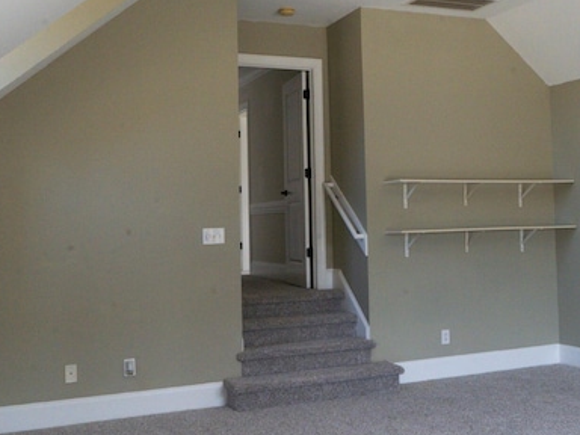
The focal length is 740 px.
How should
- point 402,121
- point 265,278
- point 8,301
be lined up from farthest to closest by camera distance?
1. point 265,278
2. point 402,121
3. point 8,301

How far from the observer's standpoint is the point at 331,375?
17.5 ft

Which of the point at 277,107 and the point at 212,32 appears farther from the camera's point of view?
the point at 277,107

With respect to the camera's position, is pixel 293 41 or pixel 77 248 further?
pixel 293 41

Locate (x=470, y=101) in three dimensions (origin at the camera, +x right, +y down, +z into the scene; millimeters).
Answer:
(1531, -980, 6128)

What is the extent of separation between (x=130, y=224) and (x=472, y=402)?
2.66 metres

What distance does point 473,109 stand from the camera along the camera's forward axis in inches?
242

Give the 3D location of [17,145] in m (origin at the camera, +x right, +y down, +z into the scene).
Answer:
(-1.75, -0.47, 4.87)

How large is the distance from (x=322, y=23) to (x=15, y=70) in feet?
9.03

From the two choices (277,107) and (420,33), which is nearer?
(420,33)

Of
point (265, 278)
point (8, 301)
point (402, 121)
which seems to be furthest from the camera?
point (265, 278)

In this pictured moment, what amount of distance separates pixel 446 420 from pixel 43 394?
259cm

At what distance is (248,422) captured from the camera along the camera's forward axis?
4.83m

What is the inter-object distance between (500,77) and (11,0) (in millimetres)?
4502

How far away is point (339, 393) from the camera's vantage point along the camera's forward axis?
534 centimetres

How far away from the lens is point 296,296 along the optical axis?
611cm

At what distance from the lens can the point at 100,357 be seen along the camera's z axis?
502cm

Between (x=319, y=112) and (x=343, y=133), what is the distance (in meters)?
0.36

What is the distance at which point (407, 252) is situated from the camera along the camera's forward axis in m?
5.89

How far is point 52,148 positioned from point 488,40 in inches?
144

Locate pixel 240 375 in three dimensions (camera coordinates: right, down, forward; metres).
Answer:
(-0.35, 1.13, 5.36)

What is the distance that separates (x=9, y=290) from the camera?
484 cm

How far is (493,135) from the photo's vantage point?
619cm
